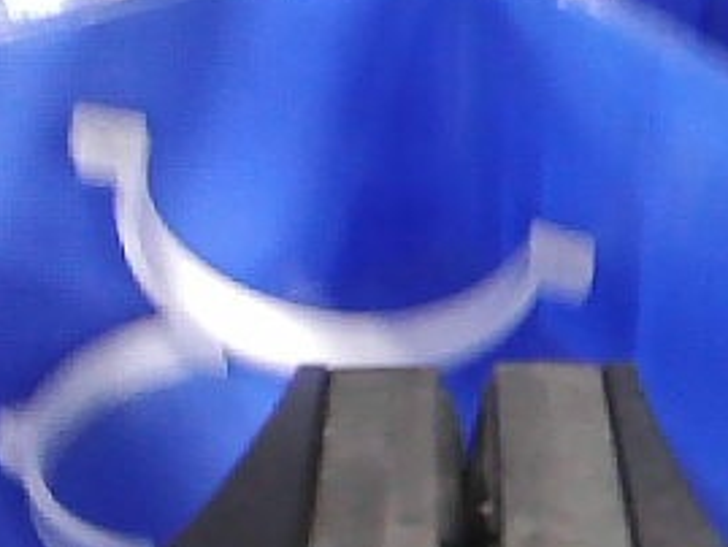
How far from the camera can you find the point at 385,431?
103 millimetres

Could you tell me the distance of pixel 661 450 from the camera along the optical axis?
10.1 cm

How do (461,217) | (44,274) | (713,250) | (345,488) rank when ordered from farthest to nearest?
(461,217), (44,274), (713,250), (345,488)

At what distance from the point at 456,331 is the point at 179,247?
120 millimetres

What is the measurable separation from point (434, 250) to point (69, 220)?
0.17 metres

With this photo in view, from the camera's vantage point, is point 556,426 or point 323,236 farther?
point 323,236

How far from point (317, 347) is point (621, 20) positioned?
184mm

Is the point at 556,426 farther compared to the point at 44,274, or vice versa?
the point at 44,274

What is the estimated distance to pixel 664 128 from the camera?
0.47 metres

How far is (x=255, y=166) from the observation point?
550mm

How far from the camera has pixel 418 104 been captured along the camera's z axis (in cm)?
57.5

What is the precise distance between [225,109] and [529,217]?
13.8 cm

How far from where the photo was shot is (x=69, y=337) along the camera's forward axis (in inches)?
21.54

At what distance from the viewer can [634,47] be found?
0.47 meters

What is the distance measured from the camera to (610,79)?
1.594 feet

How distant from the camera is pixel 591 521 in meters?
0.09

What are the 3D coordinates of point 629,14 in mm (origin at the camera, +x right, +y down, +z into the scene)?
(97, -93, 478)

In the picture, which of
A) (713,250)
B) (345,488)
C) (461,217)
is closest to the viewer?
(345,488)

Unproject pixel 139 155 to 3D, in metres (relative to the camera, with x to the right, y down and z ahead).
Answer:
(-0.086, -0.045, 0.518)

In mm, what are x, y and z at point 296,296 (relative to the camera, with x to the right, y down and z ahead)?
(-29, 10, 594)

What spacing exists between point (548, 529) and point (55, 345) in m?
0.47

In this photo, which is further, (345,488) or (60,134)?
(60,134)
